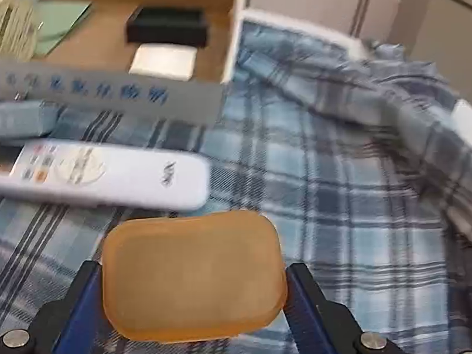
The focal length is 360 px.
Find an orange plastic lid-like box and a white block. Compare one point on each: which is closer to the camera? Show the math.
Orange plastic lid-like box: pixel (192, 273), depth ≈ 10.9 cm
White block: pixel (163, 61), depth ≈ 26.0 cm
Comparison: 10.9 < 26.0
Closer: orange plastic lid-like box
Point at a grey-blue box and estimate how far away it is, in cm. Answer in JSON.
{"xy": [2, 119], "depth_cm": 19.0}
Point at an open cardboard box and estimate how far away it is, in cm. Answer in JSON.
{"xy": [87, 83], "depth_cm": 23.2}
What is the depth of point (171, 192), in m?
0.189
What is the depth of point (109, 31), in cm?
32.3
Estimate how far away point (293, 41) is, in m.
0.329
